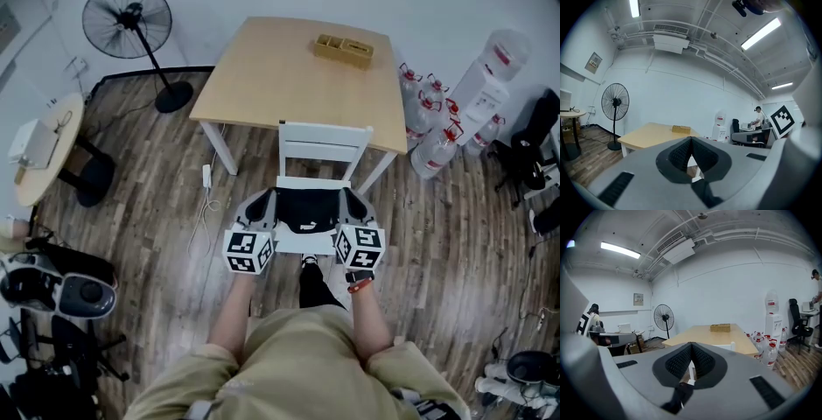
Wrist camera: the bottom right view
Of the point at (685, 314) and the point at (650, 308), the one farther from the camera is the point at (650, 308).
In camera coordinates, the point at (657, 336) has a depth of 3.0 m.
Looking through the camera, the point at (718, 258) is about 1.4 m away.
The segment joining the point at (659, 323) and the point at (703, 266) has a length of 2.3 m.
